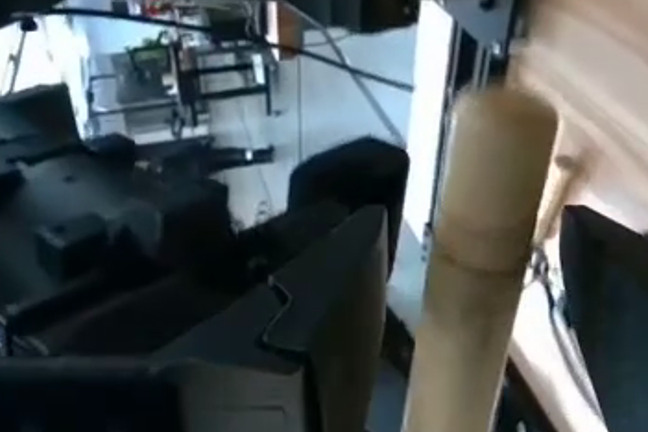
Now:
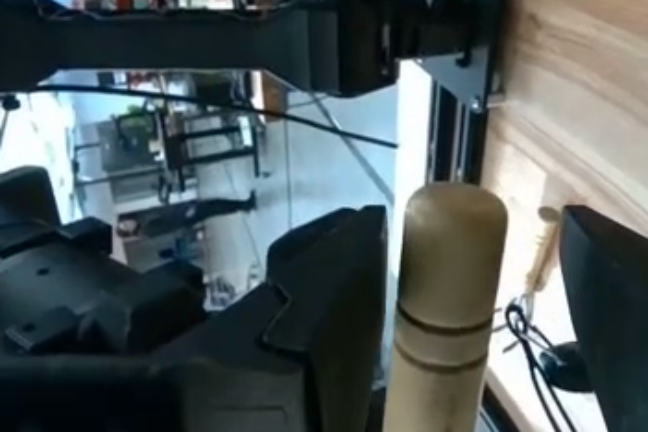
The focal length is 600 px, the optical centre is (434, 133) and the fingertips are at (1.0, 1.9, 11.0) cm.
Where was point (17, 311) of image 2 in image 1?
[47, 214]
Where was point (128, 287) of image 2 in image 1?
[157, 193]
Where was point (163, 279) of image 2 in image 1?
[190, 187]
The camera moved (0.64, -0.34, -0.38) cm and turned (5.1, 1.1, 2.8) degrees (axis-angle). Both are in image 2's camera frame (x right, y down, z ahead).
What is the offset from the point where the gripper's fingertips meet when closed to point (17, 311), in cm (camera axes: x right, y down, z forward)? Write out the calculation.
In image 1: (47, 214)
Lens distortion: too large to triangulate
Estimated depth ≈ 16.2 cm
Right of the camera ≈ -11.4 cm
Down from the camera ≈ 4.9 cm
From the fingertips = (right, down, depth) - fingertips = (-11.4, 4.9, 16.2) - (1.0, 1.9, 11.0) = (-12.4, 3.0, 5.2) cm
Between the fingers? no
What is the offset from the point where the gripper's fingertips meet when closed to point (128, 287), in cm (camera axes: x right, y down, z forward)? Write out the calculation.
In image 1: (157, 193)
Lens distortion: too large to triangulate
Estimated depth ≈ 16.7 cm
Right of the camera = (x - centre x) * depth / focal length = (128 - 434) * 16.7 / 600 = -8.5 cm
Down from the camera = (y - centre y) * depth / focal length = (287 - 133) * 16.7 / 600 = 4.3 cm
From the fingertips = (right, down, depth) - fingertips = (-8.5, 4.3, 16.7) - (1.0, 1.9, 11.0) = (-9.5, 2.4, 5.7) cm
Between the fingers? no
